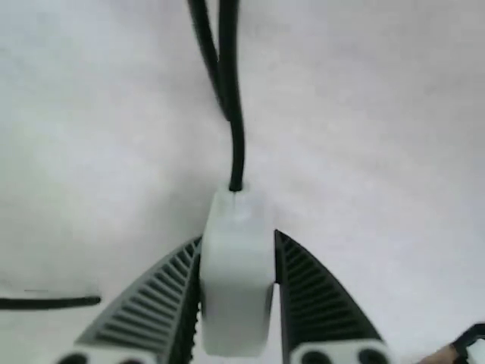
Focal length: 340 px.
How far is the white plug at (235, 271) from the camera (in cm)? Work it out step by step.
Physical size: about 2.2 cm
Edge pixels: (200, 271), (274, 271)
Apparent size = 274 - 200 = 74 px
Depth = focal length * physical size / apparent size = 340 * 2.2 / 74 = 10.1 cm
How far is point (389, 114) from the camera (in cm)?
11.4
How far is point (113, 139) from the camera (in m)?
0.10
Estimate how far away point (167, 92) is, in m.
0.10
